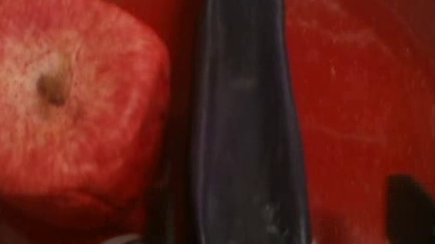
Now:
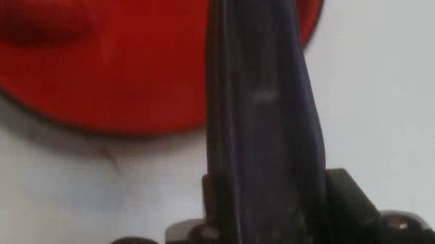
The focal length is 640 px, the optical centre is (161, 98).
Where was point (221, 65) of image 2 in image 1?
moved
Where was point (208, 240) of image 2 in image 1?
on the gripper
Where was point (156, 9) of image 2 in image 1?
hidden
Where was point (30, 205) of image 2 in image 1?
out of view
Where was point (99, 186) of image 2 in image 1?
out of view
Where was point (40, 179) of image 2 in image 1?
out of view
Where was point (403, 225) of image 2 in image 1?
on the gripper
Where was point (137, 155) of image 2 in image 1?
out of view
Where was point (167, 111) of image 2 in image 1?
out of view
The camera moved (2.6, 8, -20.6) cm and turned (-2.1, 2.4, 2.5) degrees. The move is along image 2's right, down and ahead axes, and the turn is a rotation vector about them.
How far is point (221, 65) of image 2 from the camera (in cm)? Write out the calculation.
Same point in image 1: it moved, so can't triangulate
Depth ~ 17.4 cm
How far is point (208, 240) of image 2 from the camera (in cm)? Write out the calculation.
Same point in image 1: it moves with the camera, so can't triangulate
Depth ~ 12.6 cm
